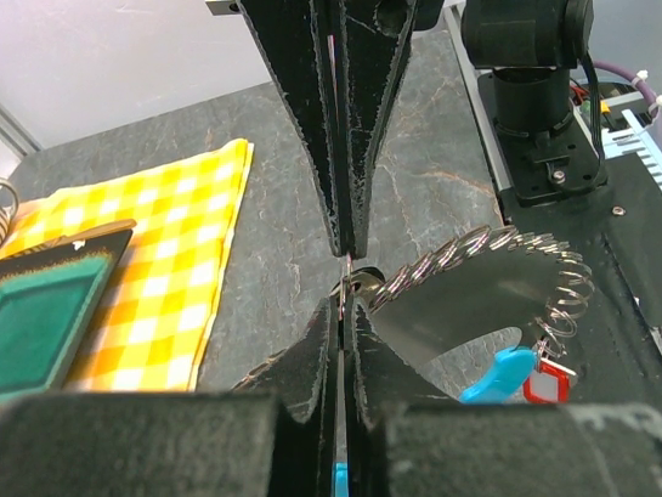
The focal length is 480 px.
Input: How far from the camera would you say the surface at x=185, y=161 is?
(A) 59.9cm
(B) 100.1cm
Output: A
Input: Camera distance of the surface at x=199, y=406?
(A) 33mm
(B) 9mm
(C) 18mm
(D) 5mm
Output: A
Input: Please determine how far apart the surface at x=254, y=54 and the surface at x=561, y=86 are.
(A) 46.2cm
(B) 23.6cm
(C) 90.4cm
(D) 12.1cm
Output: A
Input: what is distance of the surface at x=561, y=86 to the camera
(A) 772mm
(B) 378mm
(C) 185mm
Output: B
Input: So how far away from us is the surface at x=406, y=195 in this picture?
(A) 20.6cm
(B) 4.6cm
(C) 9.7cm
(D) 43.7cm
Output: D
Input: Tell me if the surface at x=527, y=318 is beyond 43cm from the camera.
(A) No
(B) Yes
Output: A
